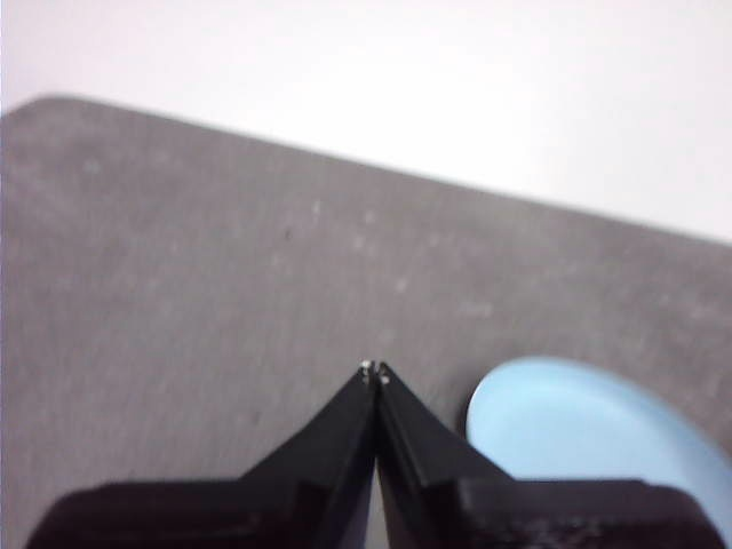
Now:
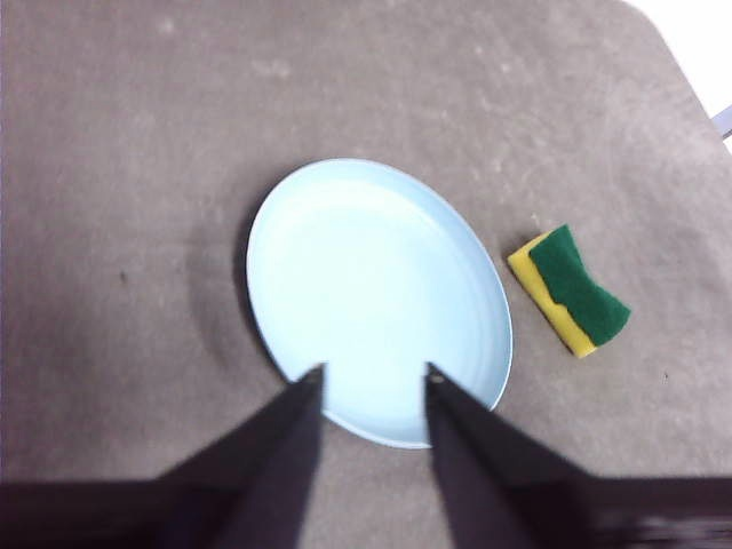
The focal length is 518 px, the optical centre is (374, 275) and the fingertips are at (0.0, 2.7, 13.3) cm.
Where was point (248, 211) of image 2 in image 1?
[465, 398]
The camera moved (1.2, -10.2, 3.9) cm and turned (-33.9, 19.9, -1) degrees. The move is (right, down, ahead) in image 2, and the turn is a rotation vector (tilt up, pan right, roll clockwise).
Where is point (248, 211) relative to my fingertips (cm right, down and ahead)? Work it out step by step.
In image 1: (465, 398)
Lens distortion: small
Without the rotation = (465, 398) rotated by (33.9, -19.9, 1) degrees = (278, 77)
Parallax in y = 77 - 211 = -134 px
Pixels from centre = 77 - 275 = -198 px
Depth = (focal length * move down - pixels from centre * move ahead) / parallax = (518 * (-10.2) - (-198) * 3.9) / (-134) = (-5283.6 - (-772.2)) / (-134) = -4511.4 / (-134) = 33.7 cm
Right of the camera = (x - centre x) * depth / focal length = (248 - 374) * 33.7 / 518 = -8.2 cm
Down from the camera = (y - centre y) * depth / focal length = (211 - 275) * 33.7 / 518 = -4.2 cm
Offset = (right, down, depth) - fingertips = (-8.2, -4.2, 33.7) - (0.0, 2.7, 13.3) = (-8.2, -6.9, 20.4) cm
Between the fingers? no
